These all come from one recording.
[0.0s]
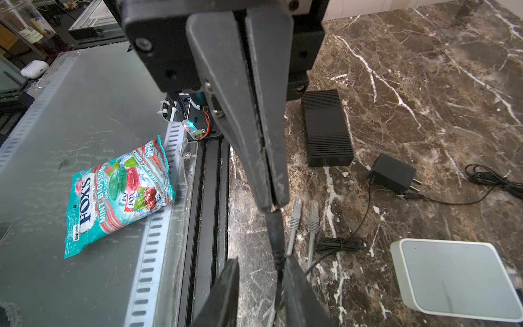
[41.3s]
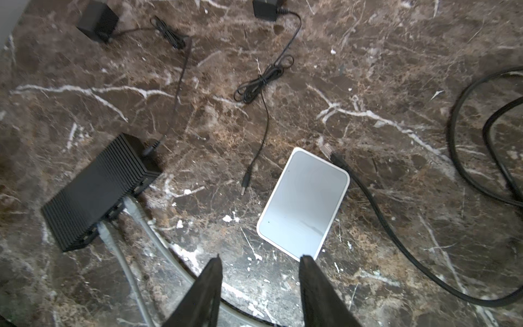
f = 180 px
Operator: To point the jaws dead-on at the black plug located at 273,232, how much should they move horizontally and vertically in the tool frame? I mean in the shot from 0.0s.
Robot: right: 7 mm / up: 20 mm
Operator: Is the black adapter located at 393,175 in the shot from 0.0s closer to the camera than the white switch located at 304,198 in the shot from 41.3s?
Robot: nope
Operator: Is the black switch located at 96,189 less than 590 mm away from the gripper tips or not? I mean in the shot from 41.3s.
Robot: yep
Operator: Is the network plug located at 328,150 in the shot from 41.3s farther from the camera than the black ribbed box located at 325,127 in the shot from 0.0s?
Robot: nope
